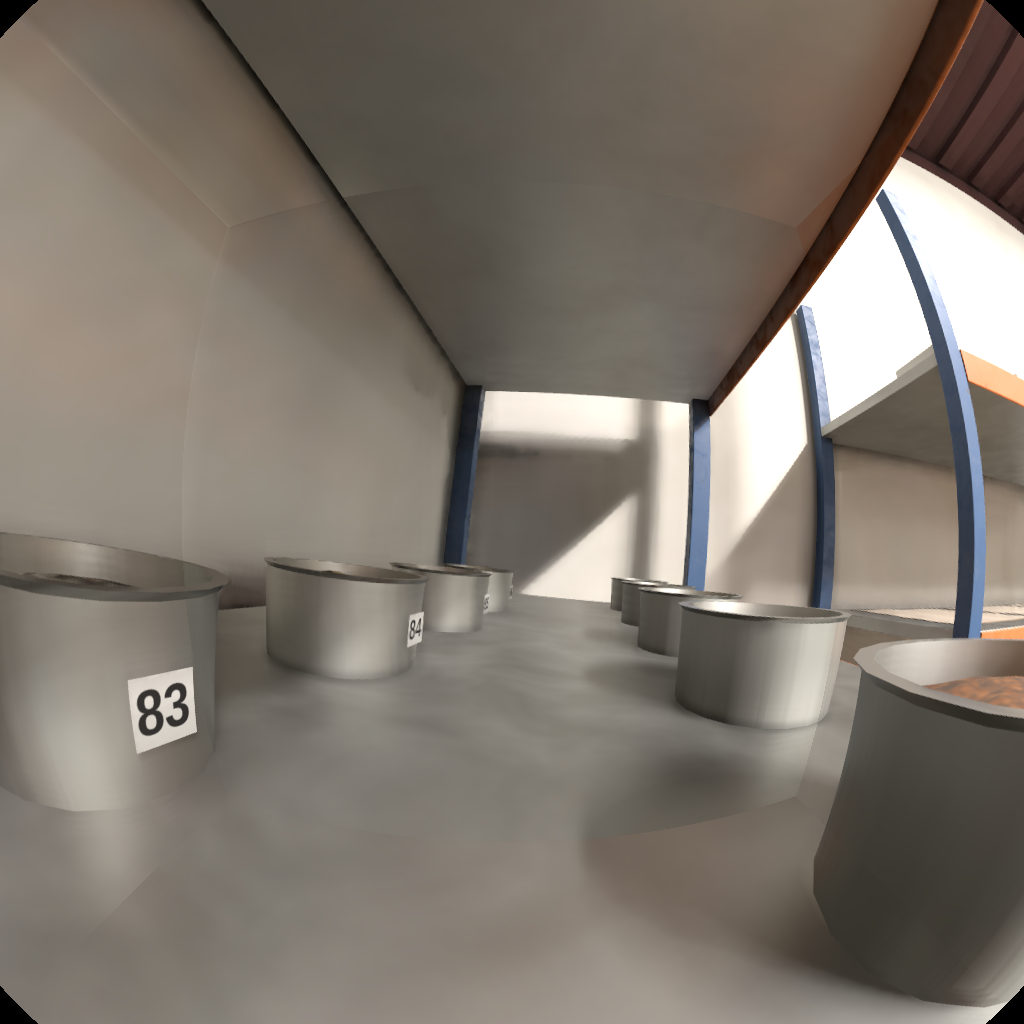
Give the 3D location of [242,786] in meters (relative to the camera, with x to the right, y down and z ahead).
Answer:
(-0.056, 0.057, 0.062)

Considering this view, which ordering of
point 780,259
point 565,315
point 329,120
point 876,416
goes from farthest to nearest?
point 876,416 > point 565,315 > point 780,259 > point 329,120

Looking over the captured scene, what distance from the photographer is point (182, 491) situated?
7.50 inches

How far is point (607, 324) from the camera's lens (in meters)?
0.462

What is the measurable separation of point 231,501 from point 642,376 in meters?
0.555

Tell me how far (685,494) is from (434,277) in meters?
0.576

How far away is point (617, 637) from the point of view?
317mm

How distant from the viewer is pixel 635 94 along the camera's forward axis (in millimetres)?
162

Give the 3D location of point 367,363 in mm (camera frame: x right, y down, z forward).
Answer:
(-145, -149, 387)

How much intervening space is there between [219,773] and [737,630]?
0.525ft

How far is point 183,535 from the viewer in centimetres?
19.3

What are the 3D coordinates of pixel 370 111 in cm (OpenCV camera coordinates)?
(-9.8, -27.7, 18.5)

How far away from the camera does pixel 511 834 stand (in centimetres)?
6.6

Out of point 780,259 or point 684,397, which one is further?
point 684,397

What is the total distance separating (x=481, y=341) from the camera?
54.0 cm

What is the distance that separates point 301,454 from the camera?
0.998 feet

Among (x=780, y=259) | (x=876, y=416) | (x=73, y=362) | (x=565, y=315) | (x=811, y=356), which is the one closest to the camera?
(x=73, y=362)

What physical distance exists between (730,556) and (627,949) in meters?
0.785

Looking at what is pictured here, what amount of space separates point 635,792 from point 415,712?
0.076 metres

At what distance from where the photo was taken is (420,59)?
0.476ft

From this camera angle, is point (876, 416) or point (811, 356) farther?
point (811, 356)

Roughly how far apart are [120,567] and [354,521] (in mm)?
313

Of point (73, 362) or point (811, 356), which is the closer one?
point (73, 362)
